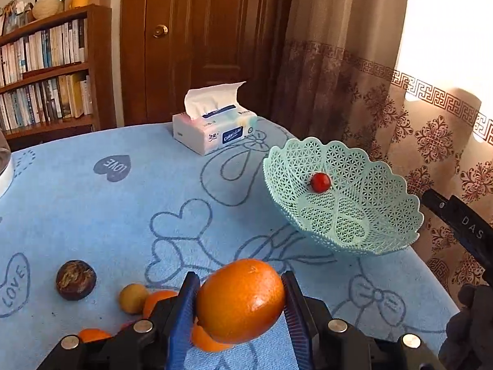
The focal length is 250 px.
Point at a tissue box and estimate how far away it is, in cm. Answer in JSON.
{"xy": [215, 136], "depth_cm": 38.9}
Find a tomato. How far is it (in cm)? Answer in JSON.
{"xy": [321, 182], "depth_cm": 33.6}
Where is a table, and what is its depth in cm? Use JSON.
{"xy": [86, 209], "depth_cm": 27.7}
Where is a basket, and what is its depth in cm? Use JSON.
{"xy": [366, 221], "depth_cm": 31.7}
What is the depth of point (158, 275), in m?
0.230
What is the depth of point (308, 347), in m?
0.068
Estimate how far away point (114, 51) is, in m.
0.928
